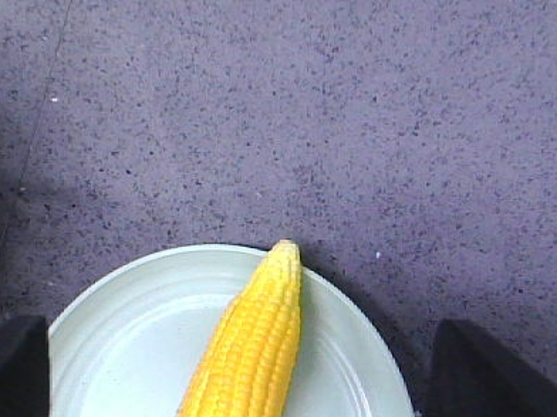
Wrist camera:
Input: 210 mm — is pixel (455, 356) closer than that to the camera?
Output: Yes.
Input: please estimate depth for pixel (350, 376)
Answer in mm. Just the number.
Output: 360
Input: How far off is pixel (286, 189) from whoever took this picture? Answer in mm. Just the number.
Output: 405
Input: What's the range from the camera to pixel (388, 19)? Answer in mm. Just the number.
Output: 439
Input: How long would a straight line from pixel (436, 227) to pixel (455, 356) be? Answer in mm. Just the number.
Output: 298
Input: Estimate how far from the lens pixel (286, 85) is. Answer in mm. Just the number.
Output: 423
